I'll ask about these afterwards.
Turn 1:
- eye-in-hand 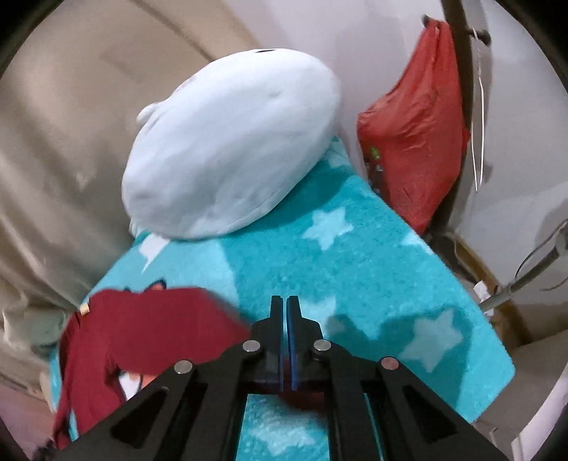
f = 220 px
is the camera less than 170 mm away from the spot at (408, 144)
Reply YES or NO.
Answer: NO
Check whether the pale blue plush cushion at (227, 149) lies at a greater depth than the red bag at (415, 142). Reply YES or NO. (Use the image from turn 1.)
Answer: NO
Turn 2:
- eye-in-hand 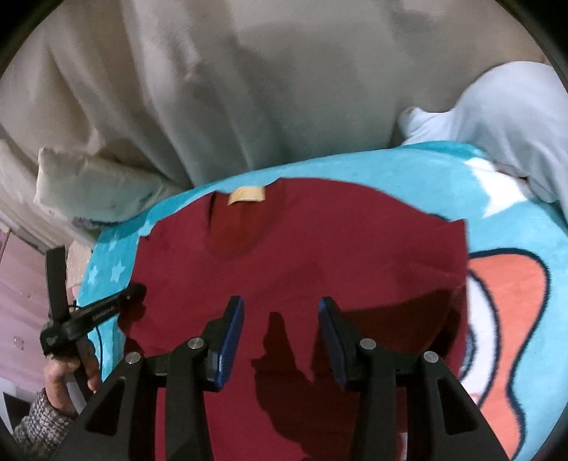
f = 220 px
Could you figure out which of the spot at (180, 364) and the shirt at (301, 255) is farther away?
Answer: The shirt at (301, 255)
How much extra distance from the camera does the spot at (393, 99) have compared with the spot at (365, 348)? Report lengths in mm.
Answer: 131 mm
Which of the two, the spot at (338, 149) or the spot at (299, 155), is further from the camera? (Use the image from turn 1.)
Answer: The spot at (338, 149)
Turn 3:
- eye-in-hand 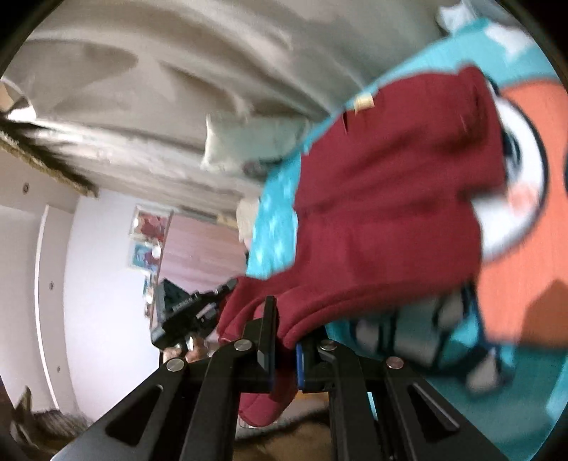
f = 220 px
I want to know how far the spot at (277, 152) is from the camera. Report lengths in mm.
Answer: 557 mm
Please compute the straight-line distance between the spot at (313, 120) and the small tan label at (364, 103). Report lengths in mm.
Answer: 239 mm
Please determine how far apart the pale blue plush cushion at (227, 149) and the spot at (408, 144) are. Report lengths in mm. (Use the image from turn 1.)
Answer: 287 mm
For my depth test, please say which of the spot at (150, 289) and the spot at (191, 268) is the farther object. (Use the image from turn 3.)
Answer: The spot at (150, 289)
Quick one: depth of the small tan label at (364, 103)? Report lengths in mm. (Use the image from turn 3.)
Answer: 288 mm
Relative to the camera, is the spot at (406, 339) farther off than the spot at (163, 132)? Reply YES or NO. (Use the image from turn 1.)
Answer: NO
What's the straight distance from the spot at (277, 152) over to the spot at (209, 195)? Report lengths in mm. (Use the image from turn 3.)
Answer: 1098 mm
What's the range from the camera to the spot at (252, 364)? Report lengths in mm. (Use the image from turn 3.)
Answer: 71 mm
